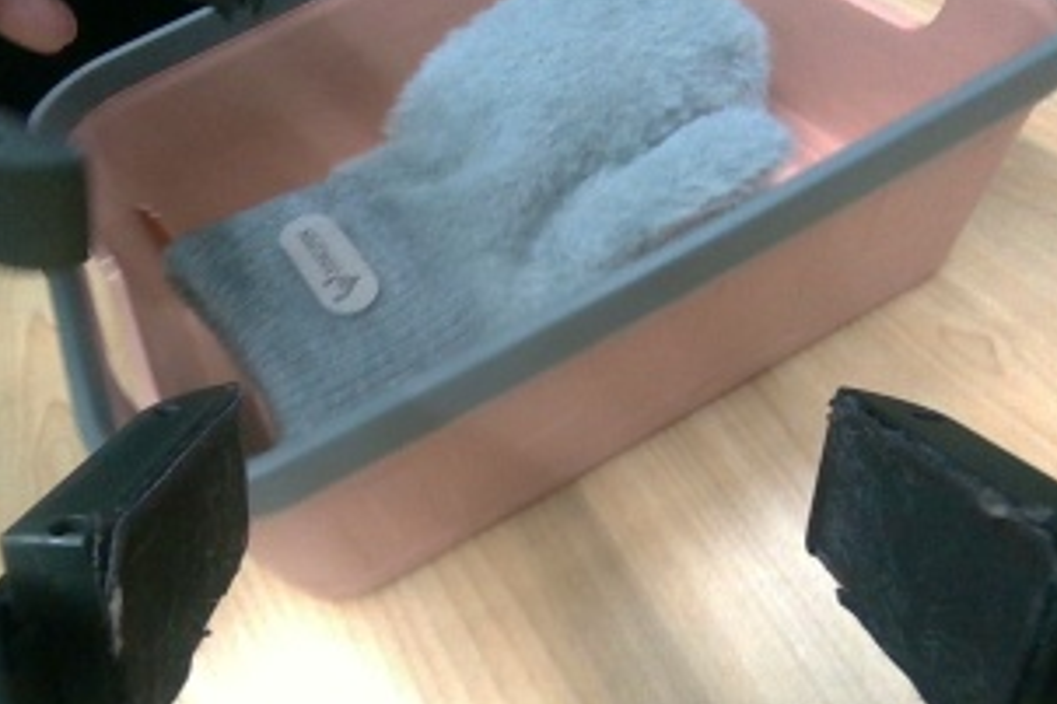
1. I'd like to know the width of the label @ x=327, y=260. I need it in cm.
My estimate is 1.7 cm.
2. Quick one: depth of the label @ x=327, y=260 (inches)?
Roughly 8.0 in from the viewpoint.
